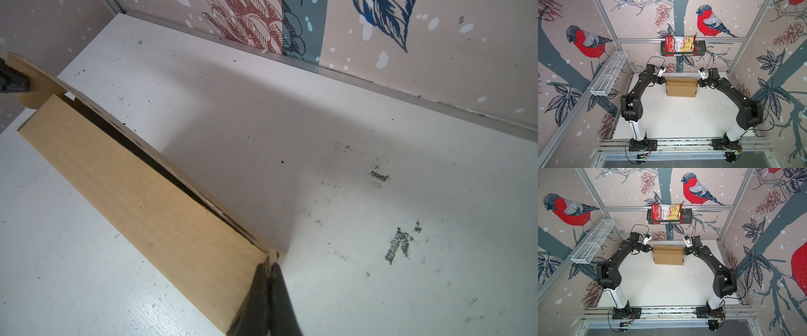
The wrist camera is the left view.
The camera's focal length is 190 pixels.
Am I to the right of the box at x=131, y=186, meaning I should slide left?
Answer:
Yes.
How far away does the box at x=131, y=186 sit from the point where this was shot? Tell me briefly.
Answer:
Roughly 15.7 cm.
